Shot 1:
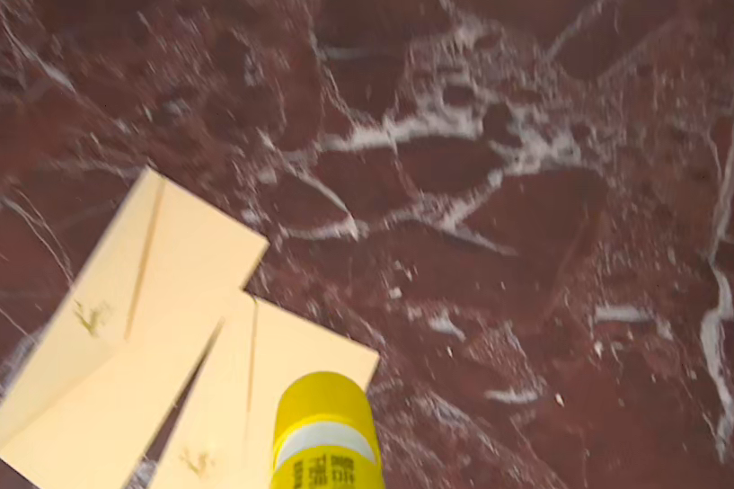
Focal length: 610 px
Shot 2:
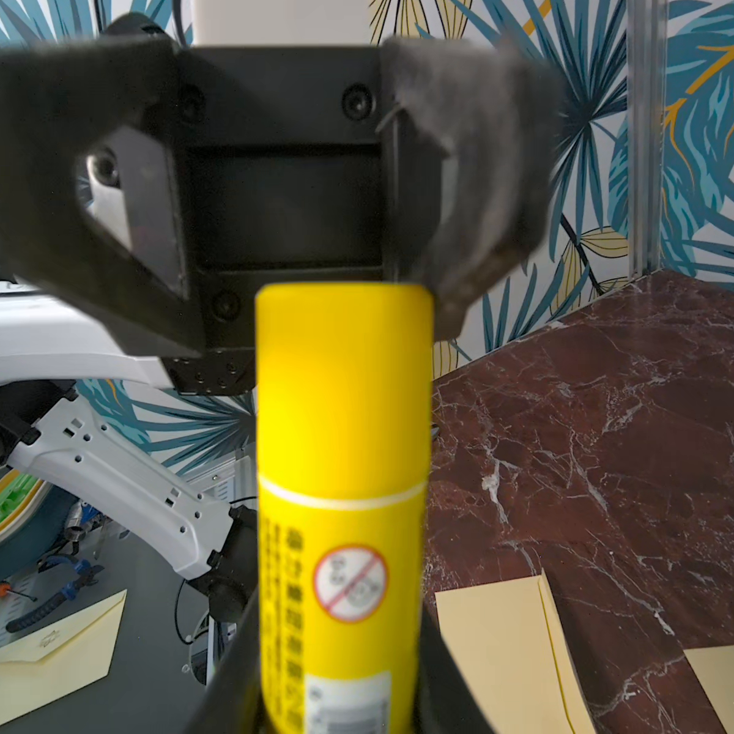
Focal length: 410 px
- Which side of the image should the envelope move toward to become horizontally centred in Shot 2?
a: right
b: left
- a
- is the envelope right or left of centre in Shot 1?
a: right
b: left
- b
